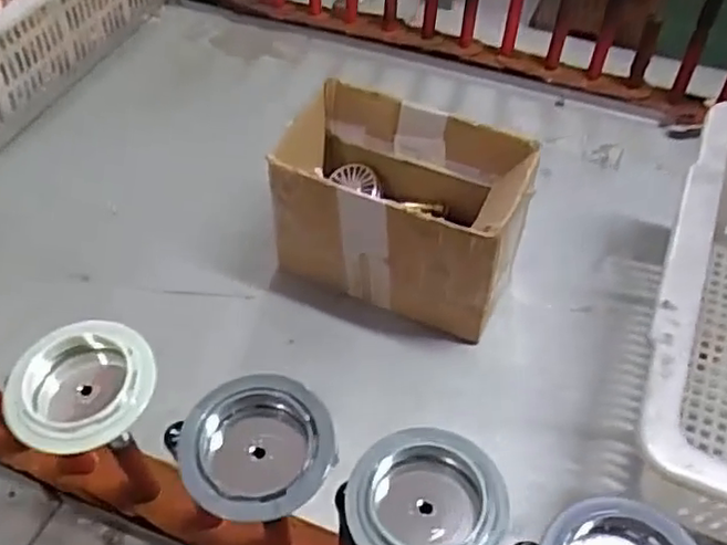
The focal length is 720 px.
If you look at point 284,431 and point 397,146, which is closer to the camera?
point 284,431

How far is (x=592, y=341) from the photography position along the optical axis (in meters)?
0.671

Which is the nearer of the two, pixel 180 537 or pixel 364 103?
pixel 180 537

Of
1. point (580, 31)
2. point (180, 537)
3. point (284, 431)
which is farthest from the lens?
point (580, 31)

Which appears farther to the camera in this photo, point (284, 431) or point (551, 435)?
point (551, 435)

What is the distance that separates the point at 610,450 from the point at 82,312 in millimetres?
494

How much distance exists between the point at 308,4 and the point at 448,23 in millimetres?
190

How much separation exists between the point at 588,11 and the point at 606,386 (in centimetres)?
44.0

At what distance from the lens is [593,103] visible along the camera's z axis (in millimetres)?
862

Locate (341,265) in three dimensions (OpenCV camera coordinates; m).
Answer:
(-0.020, -0.006, 0.661)

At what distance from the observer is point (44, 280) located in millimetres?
703

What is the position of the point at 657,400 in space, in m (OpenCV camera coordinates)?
(0.186, 0.081, 0.456)

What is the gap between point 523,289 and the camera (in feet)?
2.328

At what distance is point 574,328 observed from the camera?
2.218 feet

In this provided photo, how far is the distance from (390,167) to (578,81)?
1.029 feet

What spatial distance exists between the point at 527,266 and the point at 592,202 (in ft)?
0.374

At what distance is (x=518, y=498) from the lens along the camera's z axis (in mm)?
580

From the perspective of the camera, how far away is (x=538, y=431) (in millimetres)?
605

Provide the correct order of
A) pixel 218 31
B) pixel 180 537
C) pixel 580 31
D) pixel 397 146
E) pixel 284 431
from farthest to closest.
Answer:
1. pixel 218 31
2. pixel 580 31
3. pixel 397 146
4. pixel 180 537
5. pixel 284 431

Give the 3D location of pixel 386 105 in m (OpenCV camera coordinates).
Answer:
(0.021, -0.150, 0.647)

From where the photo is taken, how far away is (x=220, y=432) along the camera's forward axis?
401mm

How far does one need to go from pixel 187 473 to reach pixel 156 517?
0.609ft

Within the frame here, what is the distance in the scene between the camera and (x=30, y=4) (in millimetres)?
775
